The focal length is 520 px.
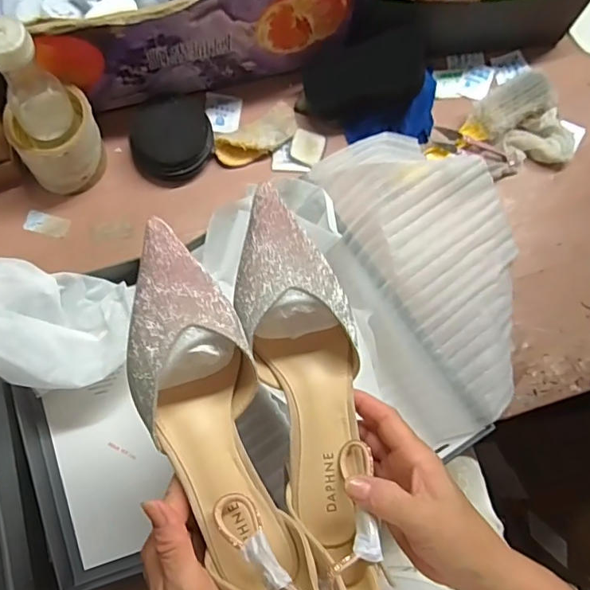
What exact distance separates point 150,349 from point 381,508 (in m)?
0.170

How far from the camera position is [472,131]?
26.13 inches

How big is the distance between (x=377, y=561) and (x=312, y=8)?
0.531 metres

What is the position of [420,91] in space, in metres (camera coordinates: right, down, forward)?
(0.134, -0.221, 0.644)

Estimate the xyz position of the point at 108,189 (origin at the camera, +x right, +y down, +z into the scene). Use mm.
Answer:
(-219, -116, 595)

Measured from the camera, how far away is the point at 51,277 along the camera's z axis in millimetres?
504

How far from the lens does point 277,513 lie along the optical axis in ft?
1.076

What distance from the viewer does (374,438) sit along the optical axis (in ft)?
1.240

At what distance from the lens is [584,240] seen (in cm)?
64.5

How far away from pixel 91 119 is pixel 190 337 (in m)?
0.356

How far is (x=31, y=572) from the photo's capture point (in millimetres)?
407

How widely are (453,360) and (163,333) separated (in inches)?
11.08

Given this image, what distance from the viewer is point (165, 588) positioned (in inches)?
10.87

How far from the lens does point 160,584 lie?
27.8cm

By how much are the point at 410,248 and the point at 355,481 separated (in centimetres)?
24.1

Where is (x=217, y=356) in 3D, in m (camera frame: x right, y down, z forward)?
(-0.051, 0.041, 0.320)

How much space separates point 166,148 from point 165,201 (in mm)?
58

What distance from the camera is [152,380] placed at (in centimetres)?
30.3
